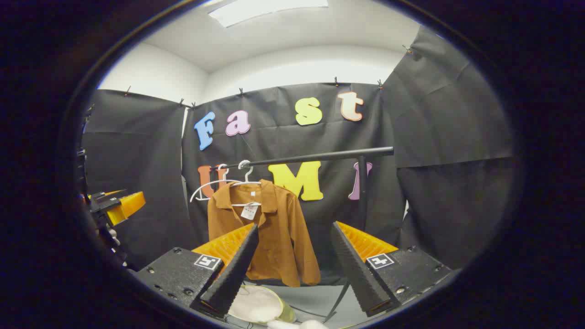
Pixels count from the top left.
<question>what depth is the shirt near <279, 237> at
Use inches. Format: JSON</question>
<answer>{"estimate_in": 20.5}</answer>
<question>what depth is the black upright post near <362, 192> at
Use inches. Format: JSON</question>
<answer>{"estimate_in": 10.4}</answer>
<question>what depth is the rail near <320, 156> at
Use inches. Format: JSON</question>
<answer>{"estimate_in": 12.9}</answer>
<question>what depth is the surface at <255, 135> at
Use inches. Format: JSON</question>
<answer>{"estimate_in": 41.4}</answer>
